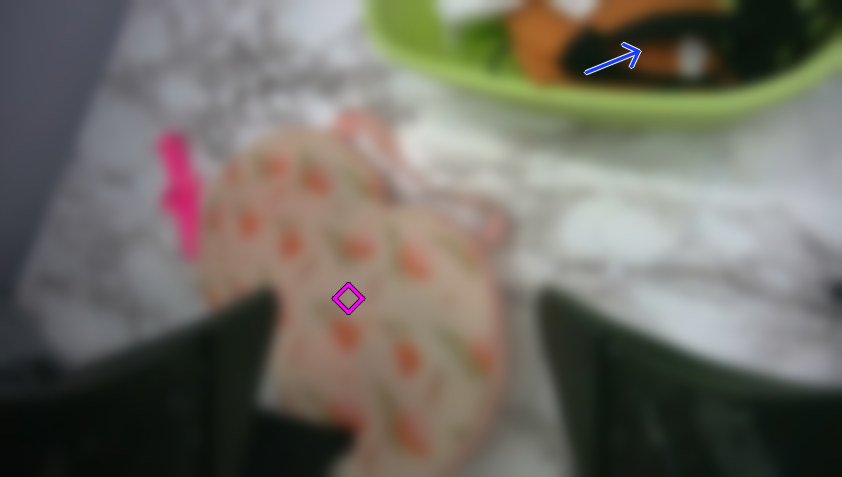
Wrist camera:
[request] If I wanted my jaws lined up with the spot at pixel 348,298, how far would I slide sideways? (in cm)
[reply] 4.2 to the left
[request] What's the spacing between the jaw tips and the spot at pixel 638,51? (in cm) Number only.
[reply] 17.5
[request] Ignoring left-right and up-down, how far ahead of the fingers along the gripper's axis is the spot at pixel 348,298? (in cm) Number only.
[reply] 6.9
